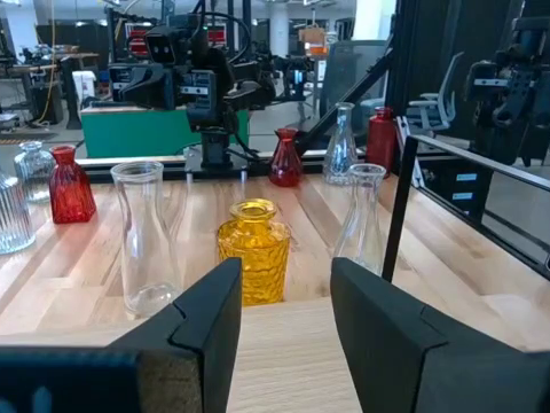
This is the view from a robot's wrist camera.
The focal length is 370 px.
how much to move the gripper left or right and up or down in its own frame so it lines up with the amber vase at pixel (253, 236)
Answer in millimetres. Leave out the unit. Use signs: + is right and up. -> [-15, -87]
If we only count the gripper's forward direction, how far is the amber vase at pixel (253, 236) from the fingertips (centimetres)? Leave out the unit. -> 22.1
